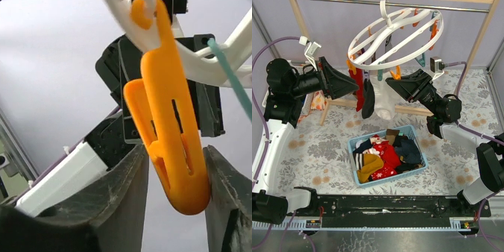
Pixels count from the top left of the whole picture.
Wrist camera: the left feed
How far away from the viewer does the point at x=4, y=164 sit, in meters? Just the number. 0.888
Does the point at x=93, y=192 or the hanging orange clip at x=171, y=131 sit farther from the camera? hanging orange clip at x=171, y=131
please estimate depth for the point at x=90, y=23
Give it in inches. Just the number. 31.5
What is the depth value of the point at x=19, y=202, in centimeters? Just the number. 52.5
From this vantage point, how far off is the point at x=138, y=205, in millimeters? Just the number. 107
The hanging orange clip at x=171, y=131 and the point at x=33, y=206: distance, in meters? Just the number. 0.443
